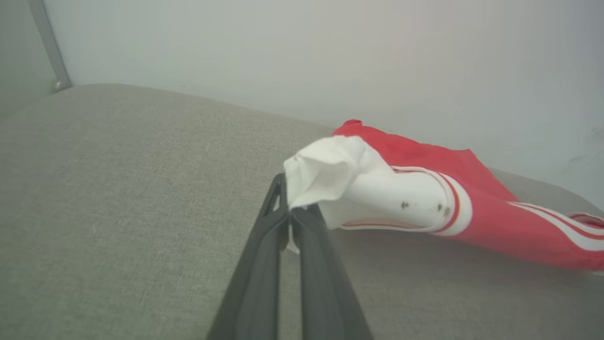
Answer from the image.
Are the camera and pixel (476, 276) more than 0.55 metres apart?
No

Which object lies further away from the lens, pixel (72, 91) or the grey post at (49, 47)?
The grey post at (49, 47)

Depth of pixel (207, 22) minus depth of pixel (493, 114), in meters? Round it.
Approx. -0.10 metres

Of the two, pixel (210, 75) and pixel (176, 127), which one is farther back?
Pixel (210, 75)

